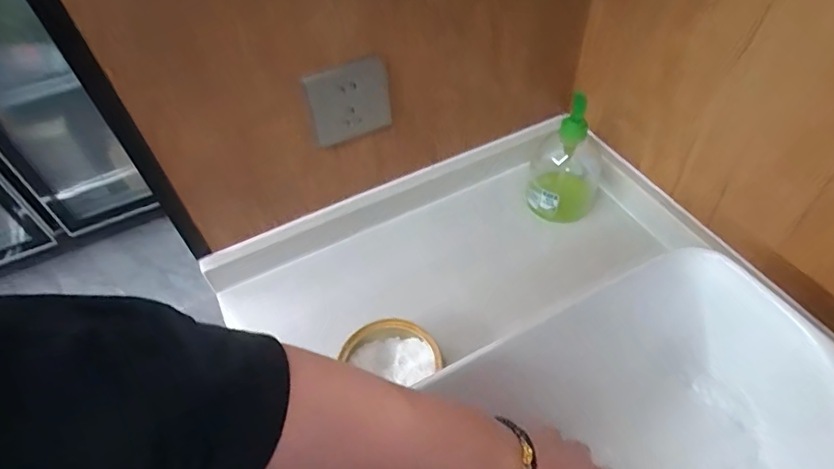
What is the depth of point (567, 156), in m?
0.570
